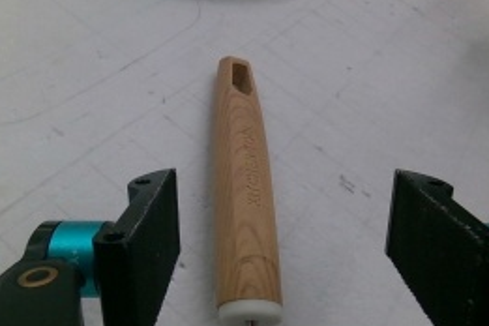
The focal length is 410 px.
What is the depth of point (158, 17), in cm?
21.6
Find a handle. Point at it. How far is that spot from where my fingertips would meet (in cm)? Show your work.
Where the fingertips would meet: at (280, 208), depth ≈ 11.4 cm
Handle: at (246, 242), depth ≈ 13.3 cm
Ahead = object depth - fingertip depth = 13.3 - 11.4 = 1.9 cm
Right of the fingertips ≈ -0.9 cm
Down from the fingertips ≈ 1.2 cm
Total distance = √(ahead² + right² + down²) = √(1.9² + (-0.9)² + 1.2²) = 2.4 cm
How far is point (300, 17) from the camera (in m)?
0.25
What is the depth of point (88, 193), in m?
0.15
